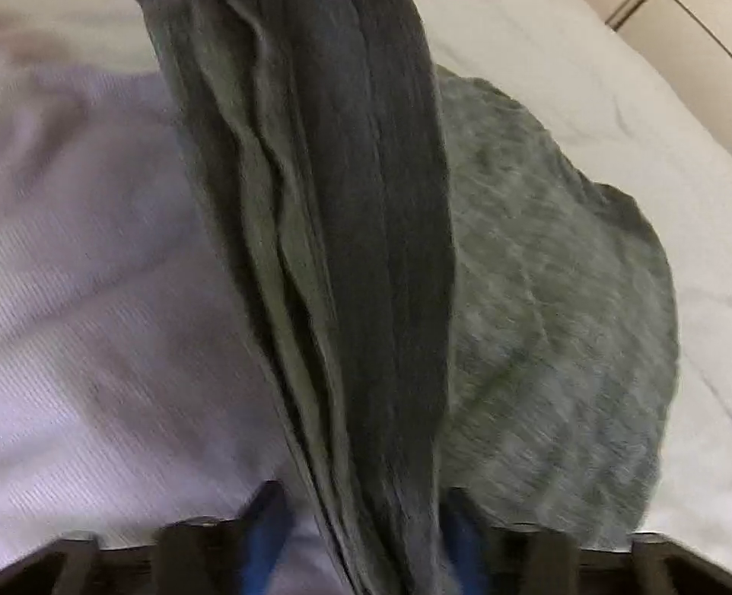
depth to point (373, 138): 11.1 cm
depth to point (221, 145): 11.3 cm
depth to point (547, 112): 44.2 cm
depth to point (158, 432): 12.1 cm
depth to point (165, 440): 12.1 cm
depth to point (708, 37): 158.0 cm
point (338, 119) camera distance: 11.1 cm
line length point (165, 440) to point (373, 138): 8.1 cm
